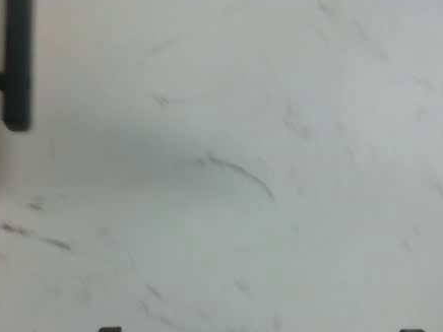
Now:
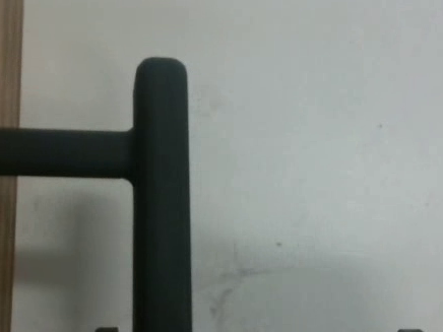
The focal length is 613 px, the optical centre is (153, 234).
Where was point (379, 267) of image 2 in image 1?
out of view
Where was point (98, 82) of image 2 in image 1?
out of view
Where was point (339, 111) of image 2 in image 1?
out of view
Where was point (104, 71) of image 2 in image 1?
out of view
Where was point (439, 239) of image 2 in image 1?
out of view
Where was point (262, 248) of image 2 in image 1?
out of view
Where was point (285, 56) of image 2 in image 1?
out of view
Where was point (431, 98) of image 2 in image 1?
out of view
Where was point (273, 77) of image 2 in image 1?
out of view
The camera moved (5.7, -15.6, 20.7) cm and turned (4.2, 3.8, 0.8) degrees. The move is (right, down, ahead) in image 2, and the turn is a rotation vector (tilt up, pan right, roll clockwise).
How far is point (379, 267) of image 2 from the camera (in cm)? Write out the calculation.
In image 1: out of view, so can't triangulate
Depth ≈ 23.9 cm
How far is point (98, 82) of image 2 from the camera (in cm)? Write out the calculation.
In image 1: out of view, so can't triangulate
Depth ≈ 24.8 cm
